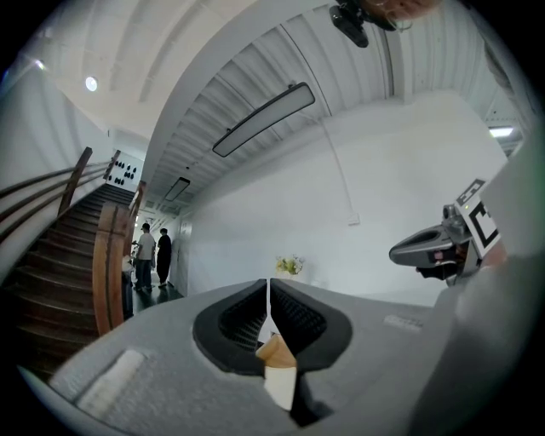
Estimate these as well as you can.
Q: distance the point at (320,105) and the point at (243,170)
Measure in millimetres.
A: About 1437 mm
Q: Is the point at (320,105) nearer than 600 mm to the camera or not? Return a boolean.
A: False
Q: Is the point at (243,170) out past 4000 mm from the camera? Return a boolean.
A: False
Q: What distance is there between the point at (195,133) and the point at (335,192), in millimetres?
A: About 1891 mm
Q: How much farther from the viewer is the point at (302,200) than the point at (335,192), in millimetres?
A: About 182 mm
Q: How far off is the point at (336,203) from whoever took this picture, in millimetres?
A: About 1049 mm
